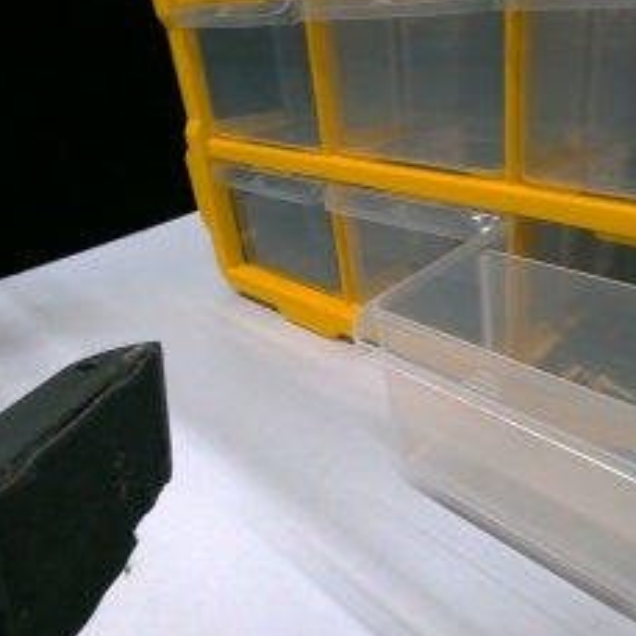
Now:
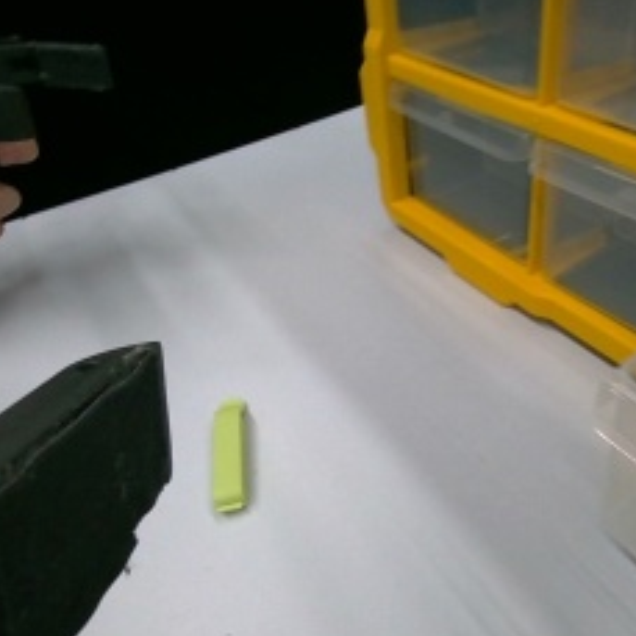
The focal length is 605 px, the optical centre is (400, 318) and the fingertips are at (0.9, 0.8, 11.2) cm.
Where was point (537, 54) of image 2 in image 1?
[316, 116]
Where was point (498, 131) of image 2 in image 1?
[298, 183]
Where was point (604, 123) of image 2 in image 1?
[373, 161]
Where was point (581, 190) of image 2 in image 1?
[365, 214]
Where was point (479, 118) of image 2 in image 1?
[282, 175]
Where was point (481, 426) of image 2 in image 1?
[310, 429]
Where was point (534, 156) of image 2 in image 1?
[328, 197]
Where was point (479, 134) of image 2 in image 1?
[284, 189]
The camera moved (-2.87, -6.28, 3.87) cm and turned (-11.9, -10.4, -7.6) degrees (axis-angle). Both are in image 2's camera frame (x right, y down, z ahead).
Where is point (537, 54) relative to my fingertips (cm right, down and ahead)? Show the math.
Match in image 1: (316, 116)
Lens distortion: small
Without the rotation = (316, 116) rotated by (11.9, 10.4, 7.6) degrees = (463, -38)
Shift in y = -38 − 54 = -92 px
Pixels from centre = -38 − 318 = -356 px
Depth = (focal length × move down − pixels from centre × move ahead) / shift = (605 × (-6.28) − (-356) × 3.87) / (-92) = (-3799.4 − (-1377.72)) / (-92) = -2421.68 / (-92) = 26.3 cm
Right of the camera = (x − centre x) × depth / focal length = (537 − 400) × 26.3 / 605 = 6.0 cm
Down from the camera = (y − centre y) × depth / focal length = (54 − 318) × 26.3 / 605 = -11.5 cm
From the fingertips = (right, down, depth) − fingertips = (6.0, -11.5, 26.3) − (0.9, 0.8, 11.2) = (5.1, -12.3, 15.1) cm
Between the fingers? no
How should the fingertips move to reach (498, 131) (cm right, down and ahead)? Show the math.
Match in image 1: (298, 183)
Lens distortion: small
Without the rotation = (298, 183) rotated by (11.9, 10.4, 7.6) degrees = (434, 39)
Shift in y = 39 − 131 = -92 px
Pixels from centre = 39 − 318 = -279 px
Depth = (focal length × move down − pixels from centre × move ahead) / shift = (605 × (-6.28) − (-279) × 3.87) / (-92) = (-3799.4 − (-1079.73)) / (-92) = -2719.67 / (-92) = 29.6 cm
Right of the camera = (x − centre x) × depth / focal length = (498 − 400) × 29.6 / 605 = 4.8 cm
Down from the camera = (y − centre y) × depth / focal length = (131 − 318) × 29.6 / 605 = -9.1 cm
From the fingertips = (right, down, depth) − fingertips = (4.8, -9.1, 29.6) − (0.9, 0.8, 11.2) = (3.9, -9.9, 18.4) cm
Between the fingers? no
